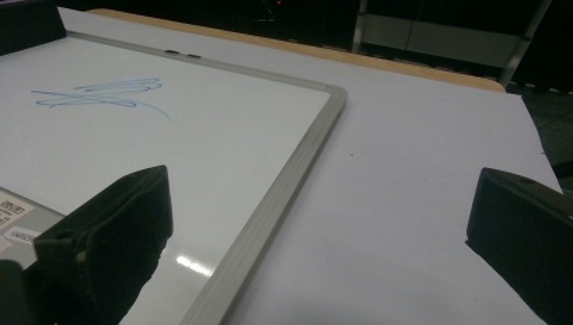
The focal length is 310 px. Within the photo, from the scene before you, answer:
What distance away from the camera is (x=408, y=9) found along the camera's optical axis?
1.528 metres

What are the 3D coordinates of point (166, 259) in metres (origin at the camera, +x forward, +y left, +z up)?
(0.169, 0.067, -0.054)

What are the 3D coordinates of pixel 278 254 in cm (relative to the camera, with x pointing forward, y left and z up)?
(18.0, 0.5, -5.4)

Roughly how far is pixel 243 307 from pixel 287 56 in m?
0.351

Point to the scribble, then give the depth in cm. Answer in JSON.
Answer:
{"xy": [104, 93], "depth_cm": 30.6}

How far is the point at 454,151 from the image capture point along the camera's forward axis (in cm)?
26.7

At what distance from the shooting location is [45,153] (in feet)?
0.765

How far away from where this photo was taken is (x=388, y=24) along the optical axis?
5.254ft

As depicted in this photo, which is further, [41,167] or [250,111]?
[250,111]

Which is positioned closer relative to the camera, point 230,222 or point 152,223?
point 152,223

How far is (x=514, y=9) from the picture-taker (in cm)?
134.7

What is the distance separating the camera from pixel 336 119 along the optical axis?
0.980 feet

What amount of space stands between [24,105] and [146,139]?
5.45 inches

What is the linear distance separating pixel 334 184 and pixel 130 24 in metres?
0.484

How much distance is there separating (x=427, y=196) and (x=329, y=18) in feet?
5.868

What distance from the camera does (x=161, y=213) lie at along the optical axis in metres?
0.078

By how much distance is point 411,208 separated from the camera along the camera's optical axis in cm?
21.3

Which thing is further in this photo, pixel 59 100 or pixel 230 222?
pixel 59 100
